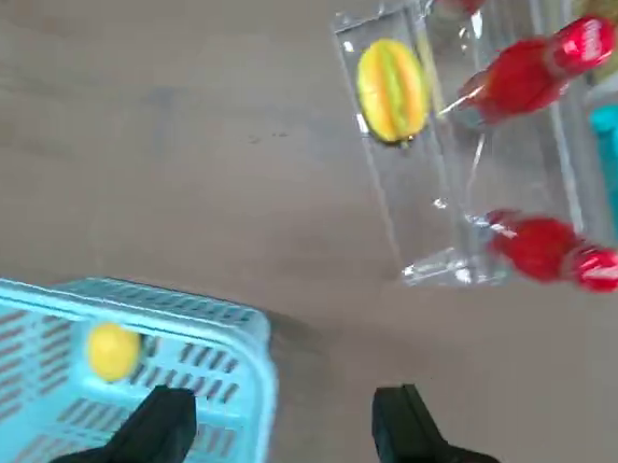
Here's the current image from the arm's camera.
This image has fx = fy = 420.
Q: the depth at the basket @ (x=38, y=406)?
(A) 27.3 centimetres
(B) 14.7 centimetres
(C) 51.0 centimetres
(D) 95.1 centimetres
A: C
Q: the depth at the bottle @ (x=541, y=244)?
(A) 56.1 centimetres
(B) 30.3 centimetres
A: B
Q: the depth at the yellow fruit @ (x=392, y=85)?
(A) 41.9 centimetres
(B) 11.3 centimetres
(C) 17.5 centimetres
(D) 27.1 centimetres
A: A
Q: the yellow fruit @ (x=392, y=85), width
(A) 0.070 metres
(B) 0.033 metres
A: A
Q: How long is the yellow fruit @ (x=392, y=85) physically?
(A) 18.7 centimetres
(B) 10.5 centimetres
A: B
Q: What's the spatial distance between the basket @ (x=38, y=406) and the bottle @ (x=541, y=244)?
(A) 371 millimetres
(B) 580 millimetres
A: B
